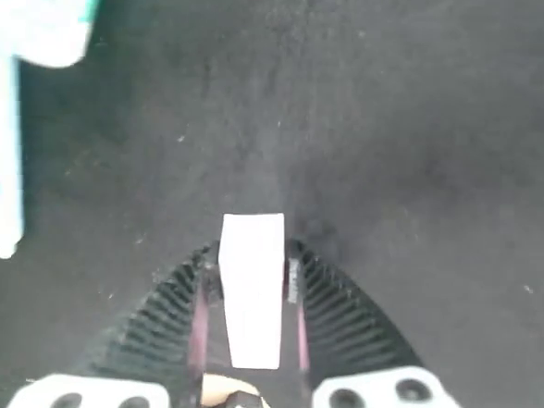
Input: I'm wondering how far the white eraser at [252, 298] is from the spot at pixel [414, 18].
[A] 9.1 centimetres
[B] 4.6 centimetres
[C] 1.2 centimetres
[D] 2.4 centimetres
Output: A
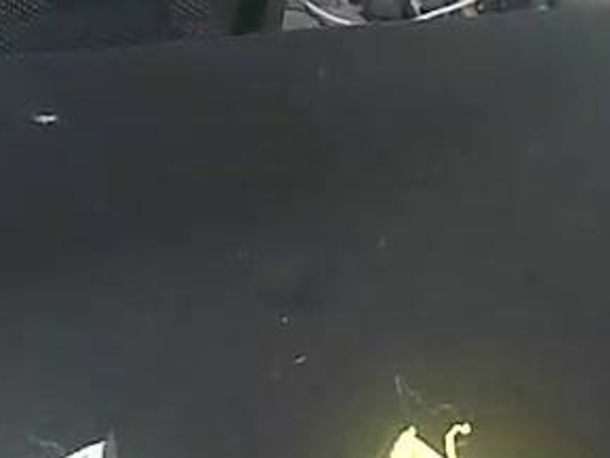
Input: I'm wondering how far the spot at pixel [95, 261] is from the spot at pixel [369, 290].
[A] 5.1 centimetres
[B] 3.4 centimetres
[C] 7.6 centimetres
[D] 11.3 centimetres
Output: D
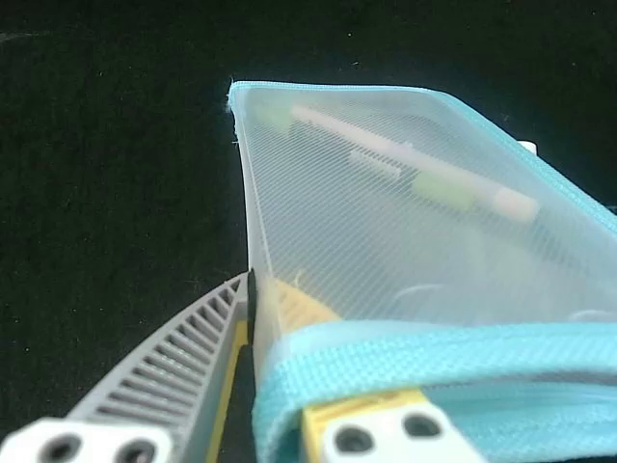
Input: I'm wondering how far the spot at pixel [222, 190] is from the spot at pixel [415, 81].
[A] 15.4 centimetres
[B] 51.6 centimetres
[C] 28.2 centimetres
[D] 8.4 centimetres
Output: A
